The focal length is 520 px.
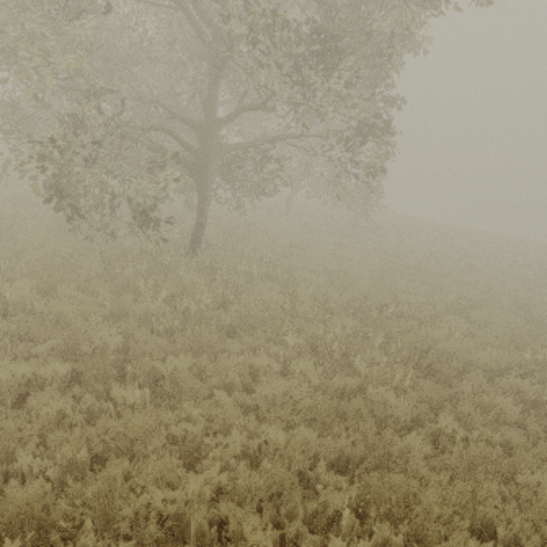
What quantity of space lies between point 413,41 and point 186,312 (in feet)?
33.5

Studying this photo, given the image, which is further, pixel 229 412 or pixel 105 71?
pixel 105 71

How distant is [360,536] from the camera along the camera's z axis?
16.9ft

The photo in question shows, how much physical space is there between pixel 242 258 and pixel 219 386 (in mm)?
6383

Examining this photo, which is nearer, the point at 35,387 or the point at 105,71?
the point at 35,387

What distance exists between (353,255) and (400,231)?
10611mm

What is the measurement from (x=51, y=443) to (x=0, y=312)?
459cm

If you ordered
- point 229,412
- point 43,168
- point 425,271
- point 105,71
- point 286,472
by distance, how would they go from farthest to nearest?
point 425,271
point 105,71
point 43,168
point 229,412
point 286,472

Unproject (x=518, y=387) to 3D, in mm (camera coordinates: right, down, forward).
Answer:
(4330, 2029, 8727)

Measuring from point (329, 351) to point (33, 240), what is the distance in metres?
7.43

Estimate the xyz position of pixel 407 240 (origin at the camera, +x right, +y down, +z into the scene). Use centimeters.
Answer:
(674, -147, 2615)

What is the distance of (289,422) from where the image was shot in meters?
7.02

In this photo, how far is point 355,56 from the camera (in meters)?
10.7

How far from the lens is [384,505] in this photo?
502cm

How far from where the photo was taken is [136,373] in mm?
7488

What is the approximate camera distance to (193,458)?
19.9ft

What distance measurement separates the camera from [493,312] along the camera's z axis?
45.7 ft

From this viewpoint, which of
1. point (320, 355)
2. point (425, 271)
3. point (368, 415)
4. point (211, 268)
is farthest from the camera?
point (425, 271)

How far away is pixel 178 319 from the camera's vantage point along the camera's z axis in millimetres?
9706

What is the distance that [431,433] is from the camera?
290 inches

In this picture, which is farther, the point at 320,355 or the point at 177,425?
the point at 320,355

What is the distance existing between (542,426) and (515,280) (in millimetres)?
13451

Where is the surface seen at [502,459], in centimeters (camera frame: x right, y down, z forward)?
(303, 247, 643)
